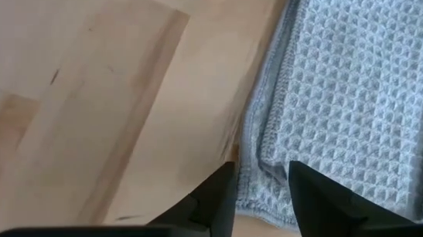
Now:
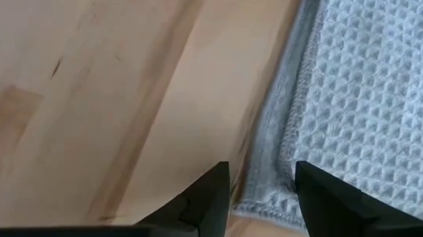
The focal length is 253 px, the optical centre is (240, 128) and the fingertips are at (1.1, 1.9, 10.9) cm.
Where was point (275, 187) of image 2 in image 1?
[262, 184]
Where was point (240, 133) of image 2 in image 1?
[223, 135]
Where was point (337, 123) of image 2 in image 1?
[312, 127]
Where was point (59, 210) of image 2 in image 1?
[55, 209]
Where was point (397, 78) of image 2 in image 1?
[368, 86]
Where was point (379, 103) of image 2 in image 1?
[351, 108]
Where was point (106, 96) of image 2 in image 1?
[100, 103]
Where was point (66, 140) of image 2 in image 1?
[62, 143]
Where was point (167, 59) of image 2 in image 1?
[156, 68]
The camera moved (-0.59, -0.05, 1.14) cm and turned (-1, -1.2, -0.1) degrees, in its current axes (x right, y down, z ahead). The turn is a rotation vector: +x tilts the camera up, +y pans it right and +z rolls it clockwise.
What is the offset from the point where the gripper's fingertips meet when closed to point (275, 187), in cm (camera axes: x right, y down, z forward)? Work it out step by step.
Same point in image 1: (262, 184)
Lens distortion: small
With the camera's turn undone = (262, 184) rotated by (1, 1.2, 0.1) degrees = (267, 180)
Parallax in x = 267 − 275 = -8 px, too small to triangulate
Depth ≈ 11.2 cm
Right of the camera = (x − centre x) × depth / focal length = (275 − 240) × 11.2 / 253 = 1.5 cm
Down from the camera = (y − centre y) × depth / focal length = (187 − 128) × 11.2 / 253 = 2.6 cm
Offset = (right, down, depth) − fingertips = (1.5, 2.6, 11.2) − (1.1, 1.9, 10.9) = (0.4, 0.7, 0.3) cm
Between the fingers? yes
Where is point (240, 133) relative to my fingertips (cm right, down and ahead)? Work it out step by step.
Same point in image 1: (223, 135)
Lens distortion: small, but the point shifts too little to triangulate reliably
Depth ≈ 11.8 cm
Right of the camera = (x − centre x) × depth / focal length = (240 − 240) × 11.8 / 253 = 0.0 cm
Down from the camera = (y − centre y) × depth / focal length = (133 − 128) × 11.8 / 253 = 0.2 cm
Offset = (right, down, depth) − fingertips = (0.0, 0.2, 11.8) − (1.1, 1.9, 10.9) = (-1.1, -1.7, 0.9) cm
Between the fingers? maybe
